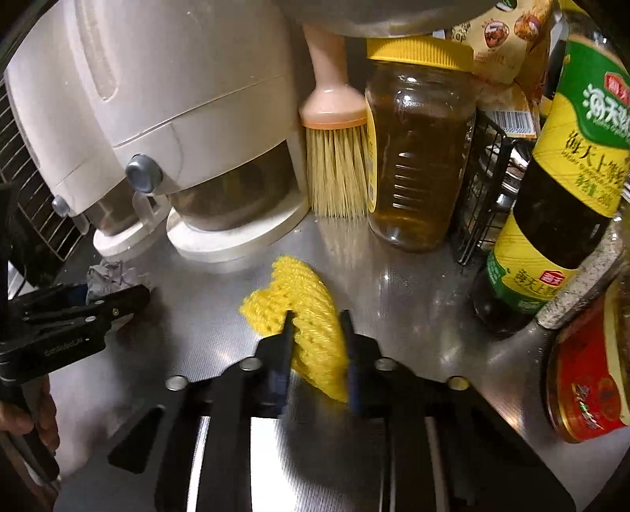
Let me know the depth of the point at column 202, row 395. 0.066 m.
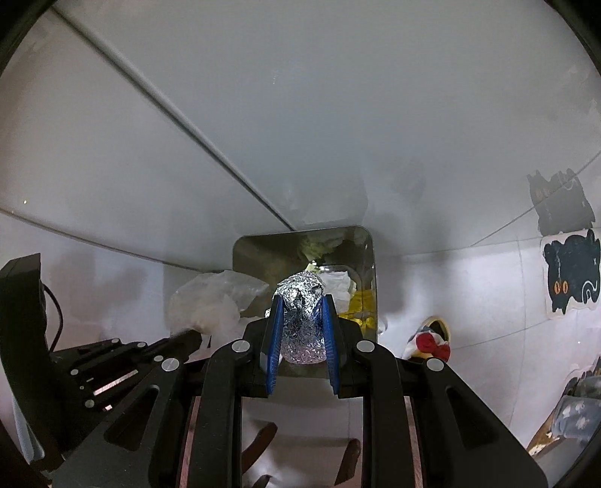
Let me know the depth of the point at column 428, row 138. 0.119 m.
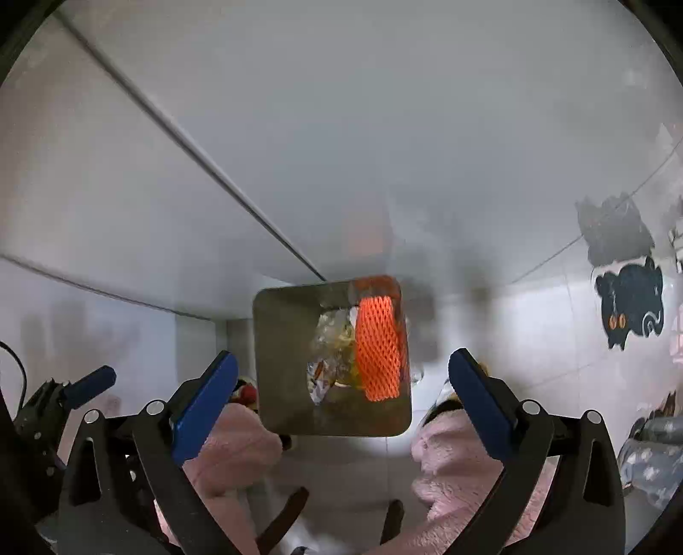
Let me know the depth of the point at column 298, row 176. 0.141 m.
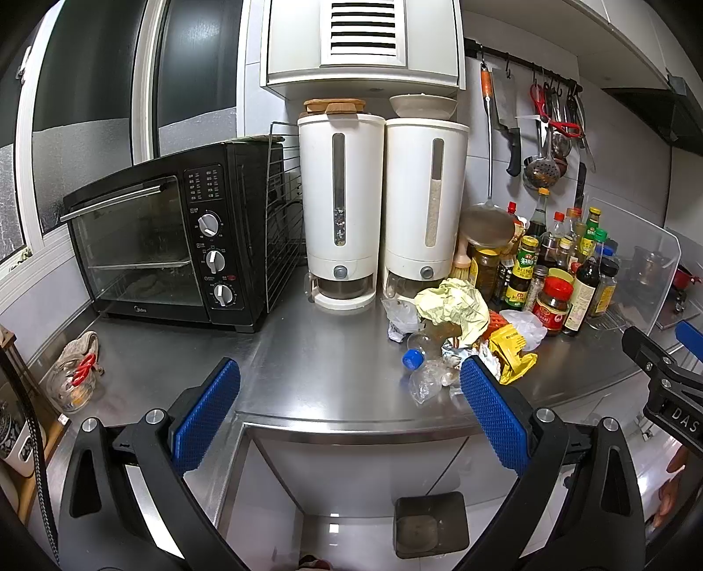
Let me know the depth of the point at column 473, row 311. 0.377 m.
